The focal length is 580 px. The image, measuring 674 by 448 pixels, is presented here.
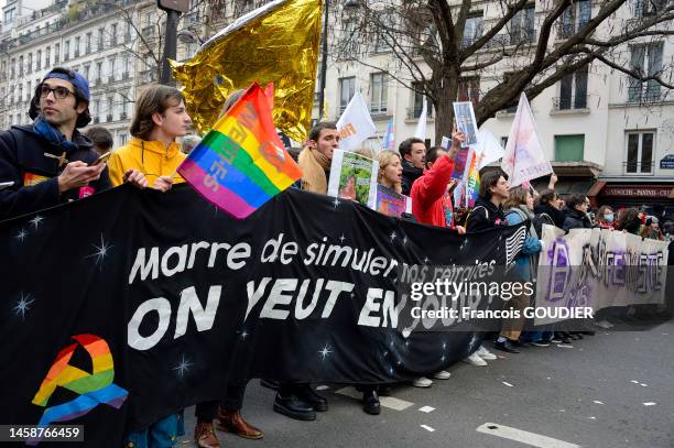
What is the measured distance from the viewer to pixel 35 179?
102 inches

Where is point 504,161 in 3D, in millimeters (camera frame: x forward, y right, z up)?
(6852, 1999, 747)

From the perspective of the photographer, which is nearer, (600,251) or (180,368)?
(180,368)

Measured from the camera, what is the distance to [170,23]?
18.3 feet

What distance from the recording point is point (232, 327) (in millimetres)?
3277

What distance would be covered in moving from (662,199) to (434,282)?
22.5 m

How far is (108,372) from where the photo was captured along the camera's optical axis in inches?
103

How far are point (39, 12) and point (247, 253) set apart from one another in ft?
244

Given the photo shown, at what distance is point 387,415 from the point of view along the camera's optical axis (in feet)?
13.4

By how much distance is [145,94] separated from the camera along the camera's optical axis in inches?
119

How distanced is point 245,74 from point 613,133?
78.4ft

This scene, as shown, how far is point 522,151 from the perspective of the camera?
6.84m

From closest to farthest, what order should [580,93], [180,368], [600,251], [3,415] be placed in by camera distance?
[3,415] → [180,368] → [600,251] → [580,93]

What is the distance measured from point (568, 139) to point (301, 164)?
24.2 m

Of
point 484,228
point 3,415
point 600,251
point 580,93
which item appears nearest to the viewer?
point 3,415

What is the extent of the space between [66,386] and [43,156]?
103 cm

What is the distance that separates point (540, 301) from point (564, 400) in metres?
2.25

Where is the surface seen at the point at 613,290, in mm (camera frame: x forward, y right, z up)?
(8477, 4079, -973)

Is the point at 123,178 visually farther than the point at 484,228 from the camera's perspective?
No

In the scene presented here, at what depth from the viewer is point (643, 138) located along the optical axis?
24.6 metres

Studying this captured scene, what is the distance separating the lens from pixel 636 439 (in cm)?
384

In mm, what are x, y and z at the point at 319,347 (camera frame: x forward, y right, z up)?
(3891, -115, -834)

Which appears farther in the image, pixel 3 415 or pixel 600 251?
pixel 600 251
